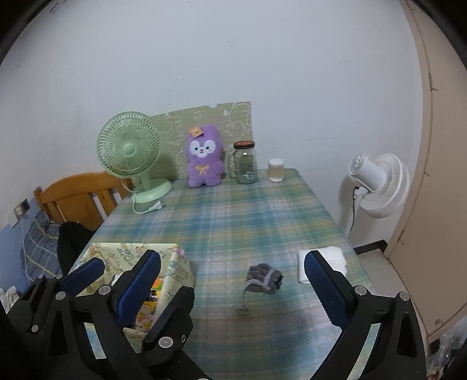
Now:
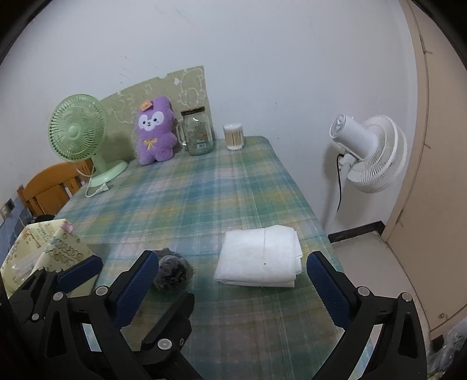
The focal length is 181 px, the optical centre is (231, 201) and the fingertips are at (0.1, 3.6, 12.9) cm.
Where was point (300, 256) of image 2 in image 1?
[346, 267]
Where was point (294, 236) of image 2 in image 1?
[341, 253]
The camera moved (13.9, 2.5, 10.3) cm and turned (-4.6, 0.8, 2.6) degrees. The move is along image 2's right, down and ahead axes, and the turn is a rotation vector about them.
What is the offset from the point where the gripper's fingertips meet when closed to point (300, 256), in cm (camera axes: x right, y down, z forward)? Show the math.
Match in image 1: (346, 267)
Lens distortion: too large to triangulate
Estimated depth ≈ 18.1 cm
Right of the camera ≈ 7.5 cm
Down from the camera ≈ 6.0 cm
From the fingertips = (right, down, depth) − fingertips = (7.5, 6.0, 18.1) − (0.1, 3.6, 12.9) = (7.4, 2.4, 5.2) cm
Between the fingers? no
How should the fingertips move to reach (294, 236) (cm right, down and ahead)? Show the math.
Match in image 1: (341, 253)
Lens distortion: too large to triangulate
Estimated depth ≈ 19.5 cm
Right of the camera ≈ 7.1 cm
Down from the camera ≈ 4.0 cm
From the fingertips = (right, down, depth) − fingertips = (7.1, 4.0, 19.5) − (0.1, 3.6, 12.9) = (7.0, 0.4, 6.6) cm
Between the fingers? no
